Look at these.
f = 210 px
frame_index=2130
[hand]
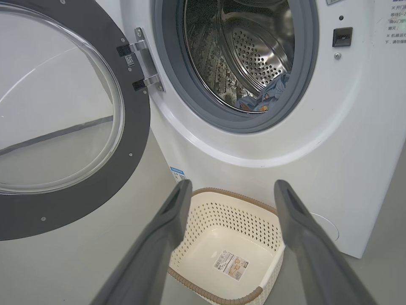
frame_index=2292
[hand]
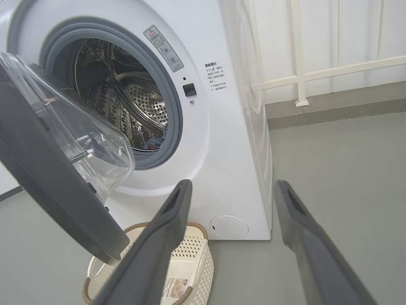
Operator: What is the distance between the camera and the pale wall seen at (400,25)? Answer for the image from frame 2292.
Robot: Approximately 77.6 cm.
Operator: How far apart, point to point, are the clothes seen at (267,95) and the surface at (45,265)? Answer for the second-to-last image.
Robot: Approximately 80.3 cm.
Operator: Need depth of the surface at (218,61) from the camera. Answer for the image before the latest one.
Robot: Approximately 63.7 cm.
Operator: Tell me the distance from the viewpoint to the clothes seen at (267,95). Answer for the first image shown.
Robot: Approximately 50.1 cm.
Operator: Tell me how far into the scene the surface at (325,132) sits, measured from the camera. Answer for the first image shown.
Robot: Approximately 30.2 cm.
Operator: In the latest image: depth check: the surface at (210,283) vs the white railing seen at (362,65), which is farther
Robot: The white railing seen at (362,65).
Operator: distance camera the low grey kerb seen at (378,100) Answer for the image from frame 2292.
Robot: Approximately 85.1 cm.
